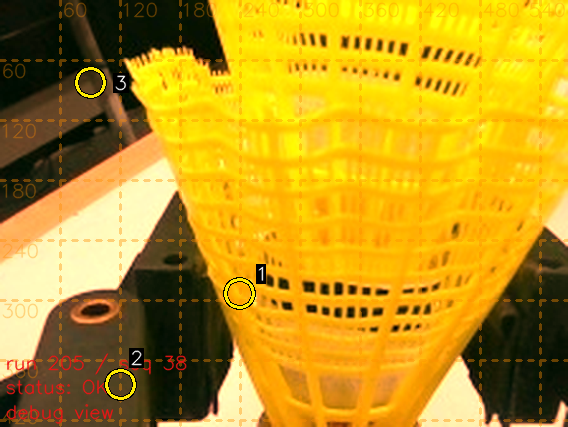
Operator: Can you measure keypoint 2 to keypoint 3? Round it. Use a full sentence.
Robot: In the real scene, keypoint 2 and keypoint 3 are separated by 192 cm, point to point.
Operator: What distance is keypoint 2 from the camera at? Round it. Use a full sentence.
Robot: Keypoint 2 has a depth from the camera of 6 cm.
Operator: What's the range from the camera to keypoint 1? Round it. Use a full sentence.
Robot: The range from the camera to keypoint 1 is 8 cm.
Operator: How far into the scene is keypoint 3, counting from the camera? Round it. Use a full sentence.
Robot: Along the camera's viewing axis, keypoint 3 is 183 cm out.
